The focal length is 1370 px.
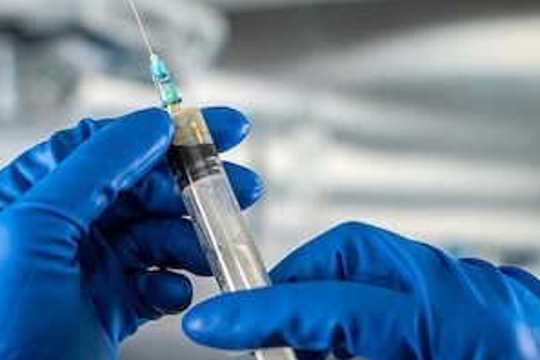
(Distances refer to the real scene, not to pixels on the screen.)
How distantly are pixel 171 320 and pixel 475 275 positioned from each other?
346 cm

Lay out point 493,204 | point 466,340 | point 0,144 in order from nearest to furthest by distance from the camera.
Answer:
point 466,340 → point 493,204 → point 0,144

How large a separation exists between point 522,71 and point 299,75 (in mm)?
741

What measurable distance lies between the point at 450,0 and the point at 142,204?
125 inches

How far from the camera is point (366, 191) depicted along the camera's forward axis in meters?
4.15

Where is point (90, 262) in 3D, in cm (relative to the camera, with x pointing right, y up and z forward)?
(-13, -6, 99)

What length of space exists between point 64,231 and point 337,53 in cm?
340

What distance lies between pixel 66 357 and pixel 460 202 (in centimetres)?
313

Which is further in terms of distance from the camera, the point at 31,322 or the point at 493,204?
the point at 493,204

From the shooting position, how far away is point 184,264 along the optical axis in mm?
1007

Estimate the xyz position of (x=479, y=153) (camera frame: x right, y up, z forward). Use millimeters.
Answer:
(592, 74, 3956)

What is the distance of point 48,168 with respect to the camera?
994 millimetres

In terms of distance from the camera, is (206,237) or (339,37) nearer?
(206,237)

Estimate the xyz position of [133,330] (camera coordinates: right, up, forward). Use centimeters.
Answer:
(-10, -11, 101)

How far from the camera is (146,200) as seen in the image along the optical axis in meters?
1.01

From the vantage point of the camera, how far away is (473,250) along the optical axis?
3.95m

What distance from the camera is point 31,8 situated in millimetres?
2525

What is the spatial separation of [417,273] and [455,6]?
3.28 meters

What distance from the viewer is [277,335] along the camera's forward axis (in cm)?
86

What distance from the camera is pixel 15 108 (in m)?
2.89

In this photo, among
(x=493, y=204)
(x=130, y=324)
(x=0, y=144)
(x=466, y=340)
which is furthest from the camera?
(x=0, y=144)

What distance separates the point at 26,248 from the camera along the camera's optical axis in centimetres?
89

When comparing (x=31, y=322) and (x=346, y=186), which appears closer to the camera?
(x=31, y=322)
